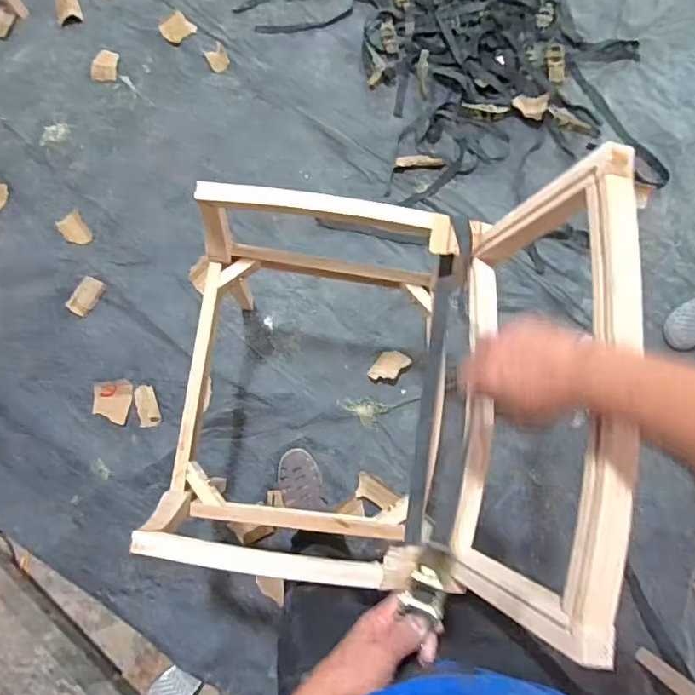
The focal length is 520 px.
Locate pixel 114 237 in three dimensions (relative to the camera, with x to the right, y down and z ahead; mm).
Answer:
(-670, -316, 1444)

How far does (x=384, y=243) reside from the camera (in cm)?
144.4

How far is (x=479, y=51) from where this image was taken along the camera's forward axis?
4.919 feet

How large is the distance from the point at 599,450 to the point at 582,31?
147.6 centimetres

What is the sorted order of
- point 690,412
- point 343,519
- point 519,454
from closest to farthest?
point 690,412
point 343,519
point 519,454

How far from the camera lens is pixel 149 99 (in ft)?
4.948

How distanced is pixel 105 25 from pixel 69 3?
0.423 feet

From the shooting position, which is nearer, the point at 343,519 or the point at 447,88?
the point at 343,519

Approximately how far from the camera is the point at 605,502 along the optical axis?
1.634ft

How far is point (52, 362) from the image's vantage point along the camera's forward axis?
1.373m

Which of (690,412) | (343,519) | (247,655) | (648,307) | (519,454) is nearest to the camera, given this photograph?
(690,412)

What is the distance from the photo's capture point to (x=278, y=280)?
1426mm

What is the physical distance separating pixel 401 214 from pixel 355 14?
102.4 centimetres

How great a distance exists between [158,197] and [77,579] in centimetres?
103.3

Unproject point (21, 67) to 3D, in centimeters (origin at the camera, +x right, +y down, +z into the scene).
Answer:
(-97.5, -83.7, 148.0)

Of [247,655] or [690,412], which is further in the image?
[247,655]

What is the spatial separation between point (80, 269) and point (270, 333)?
0.569 m

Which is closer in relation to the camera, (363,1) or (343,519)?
(343,519)

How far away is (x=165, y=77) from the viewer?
1.510 m

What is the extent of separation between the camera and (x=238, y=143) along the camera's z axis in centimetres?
147.9

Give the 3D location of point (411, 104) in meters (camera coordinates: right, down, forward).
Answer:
(0.177, -0.691, 1.507)

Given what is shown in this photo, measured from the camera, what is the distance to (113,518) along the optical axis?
1.277 metres

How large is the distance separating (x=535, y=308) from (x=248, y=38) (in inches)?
44.63
